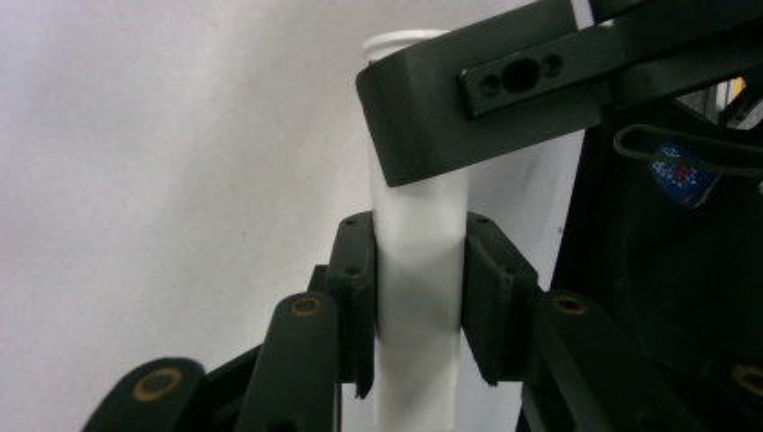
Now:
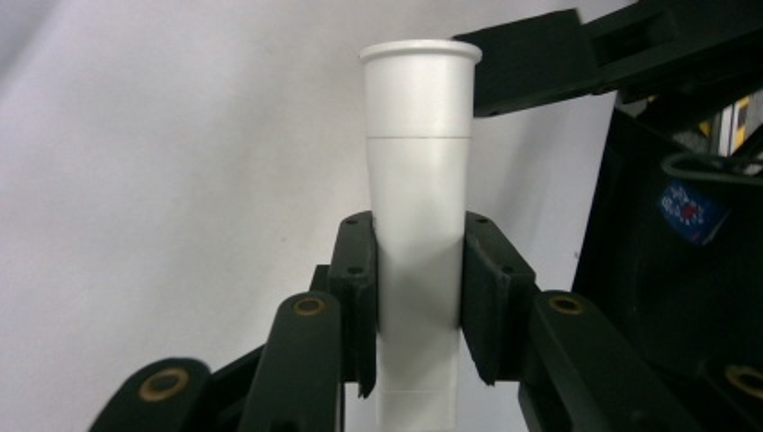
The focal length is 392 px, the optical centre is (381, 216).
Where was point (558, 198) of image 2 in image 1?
[541, 172]
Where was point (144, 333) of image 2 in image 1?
[106, 347]
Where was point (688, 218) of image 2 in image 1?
[680, 180]
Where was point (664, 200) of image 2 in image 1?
[656, 163]
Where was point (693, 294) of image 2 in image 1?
[685, 259]
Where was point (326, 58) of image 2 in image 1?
[281, 34]
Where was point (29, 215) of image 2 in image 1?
out of view
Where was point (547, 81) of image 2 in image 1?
moved
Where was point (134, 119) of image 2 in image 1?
[71, 118]
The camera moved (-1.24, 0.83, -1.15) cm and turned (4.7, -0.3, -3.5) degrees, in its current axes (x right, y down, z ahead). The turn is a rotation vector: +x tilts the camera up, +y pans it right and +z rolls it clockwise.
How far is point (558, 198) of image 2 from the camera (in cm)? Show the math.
Same point in image 1: (541, 172)
Lens distortion: small
With the camera's turn undone = (541, 172) rotated by (-4.7, 0.3, 3.5) degrees = (544, 214)
Parallax in y = 214 − 198 = 16 px
Pixels from centre = 214 − 216 = -2 px
Depth = (focal length × move down − pixels from centre × move ahead) ÷ parallax = (392 × 0.83 − (-2) × (-1.15)) ÷ 16 = (325.36 − 2.3) ÷ 16 = 323.06 ÷ 16 = 20.2 cm
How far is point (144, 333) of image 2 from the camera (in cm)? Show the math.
Same point in image 1: (106, 347)
Lens distortion: small
With the camera's turn undone = (106, 347) rotated by (-4.7, 0.3, 3.5) degrees = (92, 366)
Parallax in x = 92 − 144 = -52 px
Pixels from centre = 92 − 381 = -289 px
Depth = (focal length × move right − pixels from centre × move ahead) ÷ parallax = (392 × (-1.24) − (-289) × (-1.15)) ÷ (-52) = (-486.08 − 332.35) ÷ (-52) = -818.43 ÷ (-52) = 15.7 cm
